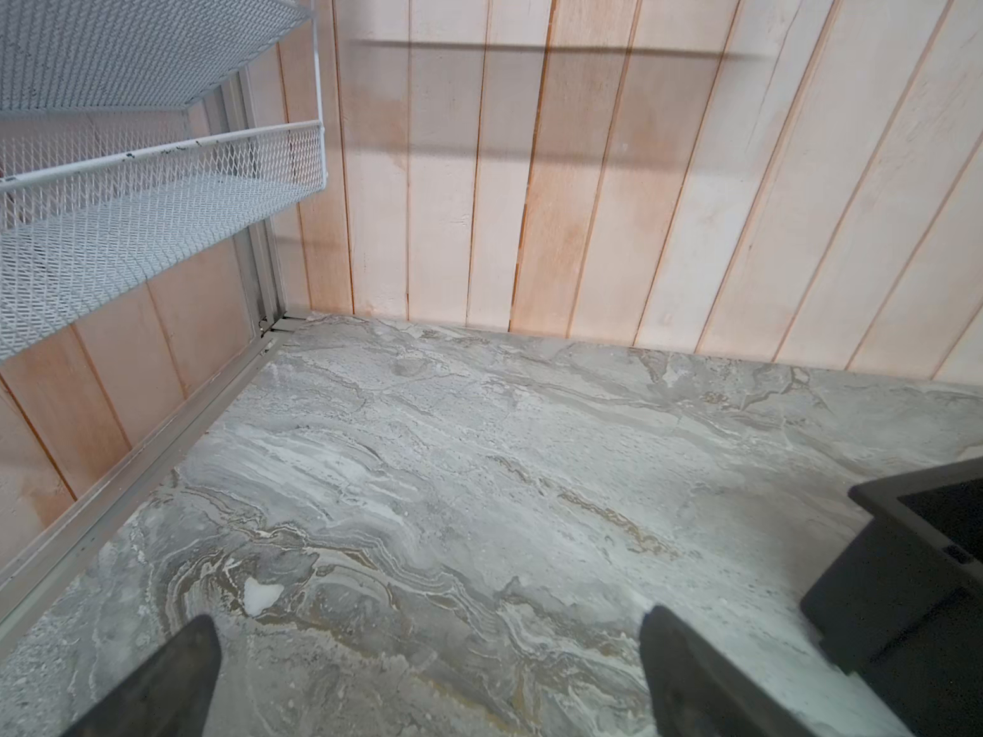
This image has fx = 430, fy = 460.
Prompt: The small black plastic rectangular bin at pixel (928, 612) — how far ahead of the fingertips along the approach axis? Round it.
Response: 5 cm

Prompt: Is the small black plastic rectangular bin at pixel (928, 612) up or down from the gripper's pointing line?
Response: down

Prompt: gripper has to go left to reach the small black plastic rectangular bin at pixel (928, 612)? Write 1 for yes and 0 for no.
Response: 0

